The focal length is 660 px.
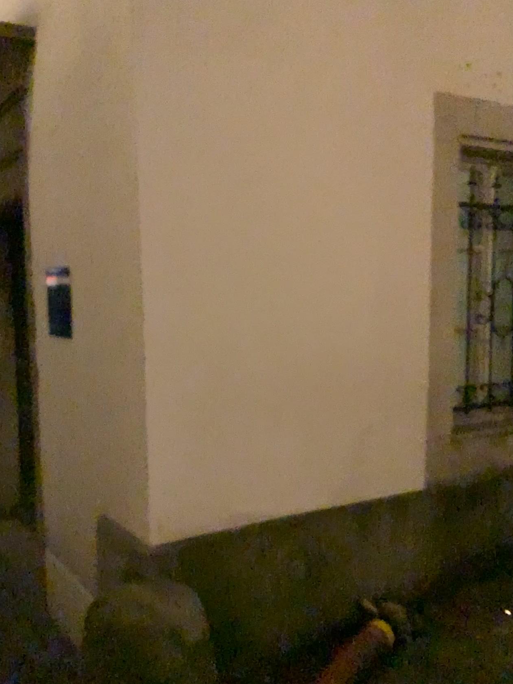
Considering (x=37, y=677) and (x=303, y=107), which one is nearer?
(x=303, y=107)

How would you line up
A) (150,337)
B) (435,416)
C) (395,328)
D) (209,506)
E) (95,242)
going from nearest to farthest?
1. (150,337)
2. (209,506)
3. (95,242)
4. (395,328)
5. (435,416)

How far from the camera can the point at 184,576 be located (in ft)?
7.05

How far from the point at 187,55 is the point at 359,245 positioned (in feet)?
2.87

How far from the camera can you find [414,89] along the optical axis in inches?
97.0

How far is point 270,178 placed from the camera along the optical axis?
7.22 ft

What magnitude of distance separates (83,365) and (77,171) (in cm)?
72

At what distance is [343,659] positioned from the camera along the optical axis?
2.11 m

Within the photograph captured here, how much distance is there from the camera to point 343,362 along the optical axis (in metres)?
2.41

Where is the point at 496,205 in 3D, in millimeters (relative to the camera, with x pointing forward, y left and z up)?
(3043, -1116, 632)

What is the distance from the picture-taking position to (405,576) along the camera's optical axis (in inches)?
103

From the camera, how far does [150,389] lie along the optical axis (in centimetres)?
206

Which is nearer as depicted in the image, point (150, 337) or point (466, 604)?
point (150, 337)

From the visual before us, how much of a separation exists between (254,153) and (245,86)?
213 mm

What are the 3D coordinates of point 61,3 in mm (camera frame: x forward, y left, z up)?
(2483, 732, 1272)

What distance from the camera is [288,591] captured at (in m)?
2.35

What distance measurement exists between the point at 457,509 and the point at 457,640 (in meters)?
0.53

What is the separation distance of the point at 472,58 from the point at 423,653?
2.25m

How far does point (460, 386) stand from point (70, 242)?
183 centimetres

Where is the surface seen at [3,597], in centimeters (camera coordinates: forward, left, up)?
(322, 122, -124)

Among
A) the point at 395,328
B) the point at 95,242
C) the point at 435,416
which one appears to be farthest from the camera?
the point at 435,416

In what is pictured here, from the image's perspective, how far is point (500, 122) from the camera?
2.71 metres

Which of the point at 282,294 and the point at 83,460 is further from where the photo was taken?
the point at 83,460
